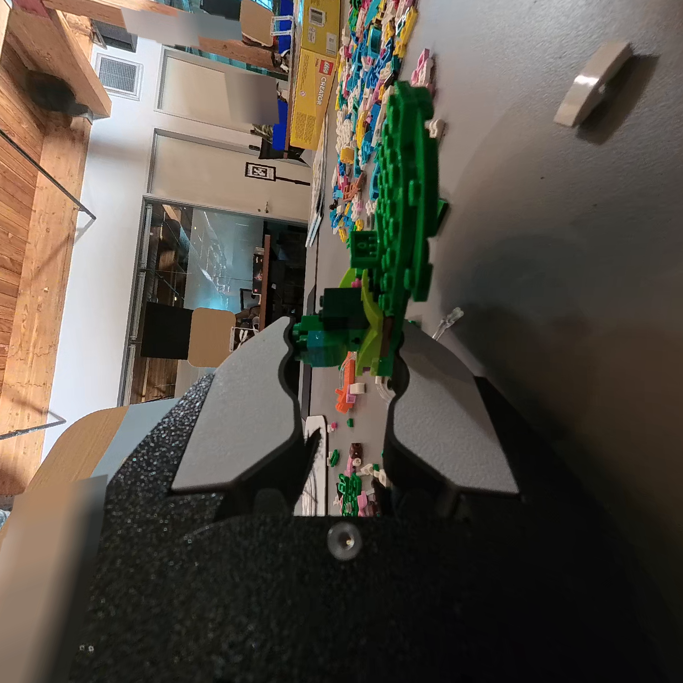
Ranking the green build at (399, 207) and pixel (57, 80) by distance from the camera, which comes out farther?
Pixel (57, 80).
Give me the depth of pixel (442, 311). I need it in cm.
14.0 cm.
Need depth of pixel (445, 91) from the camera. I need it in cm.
15.0 cm.
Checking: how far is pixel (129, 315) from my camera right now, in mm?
3474 mm.
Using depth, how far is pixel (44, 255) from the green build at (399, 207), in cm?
471.8 cm.
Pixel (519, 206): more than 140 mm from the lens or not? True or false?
False.
